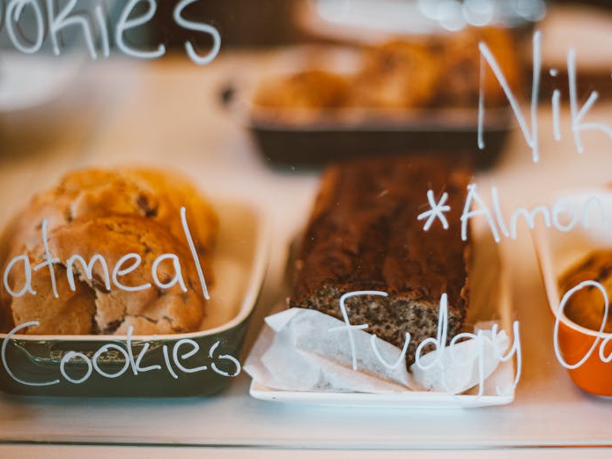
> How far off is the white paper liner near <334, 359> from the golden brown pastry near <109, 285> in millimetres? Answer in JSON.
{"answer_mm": 131}
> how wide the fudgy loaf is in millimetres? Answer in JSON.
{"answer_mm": 97}
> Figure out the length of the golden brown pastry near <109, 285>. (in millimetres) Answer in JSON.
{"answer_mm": 103}
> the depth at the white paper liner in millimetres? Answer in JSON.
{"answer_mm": 745}
